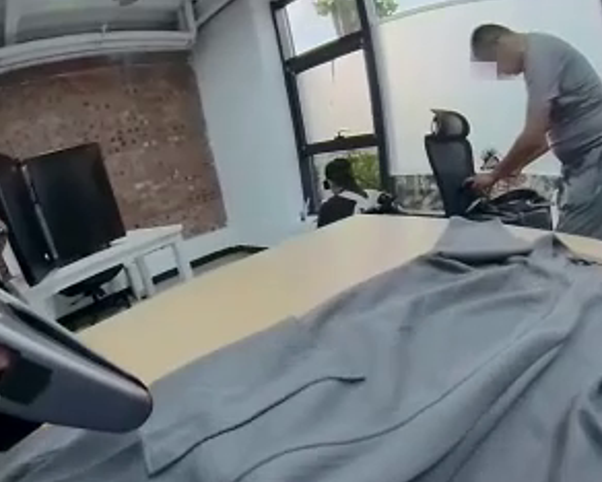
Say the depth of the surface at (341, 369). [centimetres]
Depth: 25 centimeters.
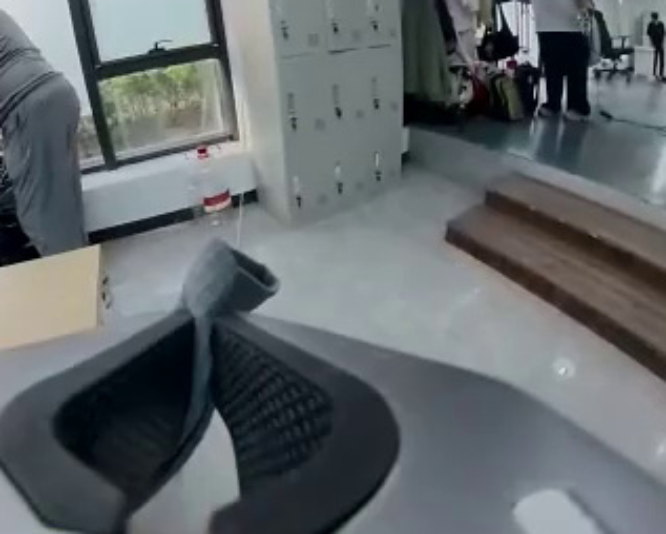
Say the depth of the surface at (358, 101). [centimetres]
Depth: 161 centimeters.
